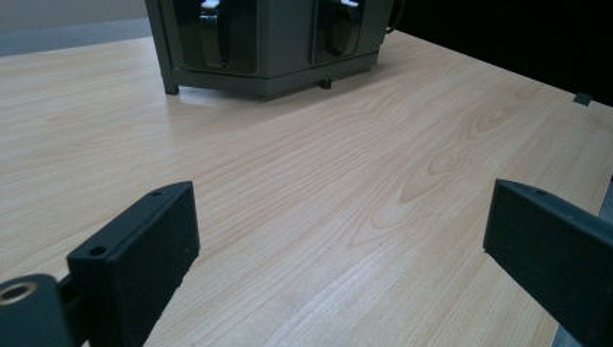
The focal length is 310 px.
Q: The point at [136, 278] is how far from the camera?
[a] 6 cm [b] 13 cm
A: a
Q: How far away from the viewer does the rack at [268, 44] sit?
[a] 44 cm [b] 31 cm
A: b
Q: is the point at [200, 22] more distant from the lens than the point at [435, 54]
[a] No [b] Yes
A: a
Q: What's the z-distance of the point at [191, 71] from the camera?
[a] 34 cm [b] 65 cm [c] 241 cm [d] 125 cm
A: a
Q: Compute the depth of the point at [401, 206] in camera coordinates.
[a] 26 cm [b] 13 cm [c] 51 cm [d] 7 cm
A: a
